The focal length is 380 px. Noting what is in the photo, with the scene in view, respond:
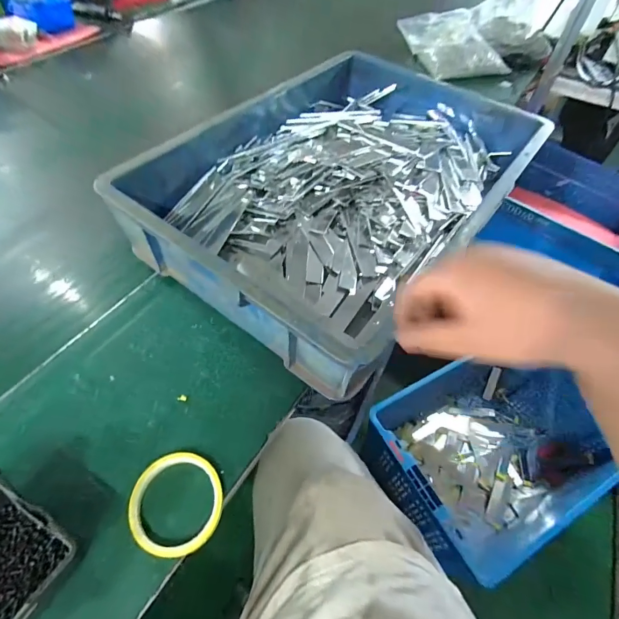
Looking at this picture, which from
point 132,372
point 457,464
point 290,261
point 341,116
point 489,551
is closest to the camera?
point 132,372

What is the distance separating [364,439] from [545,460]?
56.5 cm

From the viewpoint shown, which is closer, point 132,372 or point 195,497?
point 195,497

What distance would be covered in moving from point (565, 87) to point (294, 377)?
1.262 meters

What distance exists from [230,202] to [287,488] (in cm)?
44.1

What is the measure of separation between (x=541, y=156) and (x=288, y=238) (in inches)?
45.52

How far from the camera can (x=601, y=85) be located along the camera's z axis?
106.8 cm

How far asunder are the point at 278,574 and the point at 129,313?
389 mm

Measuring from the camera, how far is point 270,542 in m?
0.506

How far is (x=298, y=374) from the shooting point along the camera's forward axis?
1.517ft

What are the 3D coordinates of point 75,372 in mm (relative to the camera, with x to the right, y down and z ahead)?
(-292, 78, 469)

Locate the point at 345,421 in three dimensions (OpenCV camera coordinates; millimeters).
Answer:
(111, 348, 1167)

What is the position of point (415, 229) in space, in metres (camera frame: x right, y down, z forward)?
(0.163, -0.123, 0.577)

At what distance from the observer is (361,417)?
1.102 meters

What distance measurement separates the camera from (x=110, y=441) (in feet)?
1.397

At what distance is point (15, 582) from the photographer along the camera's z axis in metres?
0.336

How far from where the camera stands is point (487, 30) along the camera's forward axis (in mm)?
1077

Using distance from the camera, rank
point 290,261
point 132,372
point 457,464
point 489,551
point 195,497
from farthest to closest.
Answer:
point 457,464, point 489,551, point 290,261, point 132,372, point 195,497

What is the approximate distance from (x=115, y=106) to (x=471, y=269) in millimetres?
1077

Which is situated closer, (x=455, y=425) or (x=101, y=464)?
(x=101, y=464)

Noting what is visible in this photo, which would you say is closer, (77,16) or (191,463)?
(191,463)

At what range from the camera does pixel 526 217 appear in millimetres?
1020

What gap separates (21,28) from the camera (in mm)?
1002
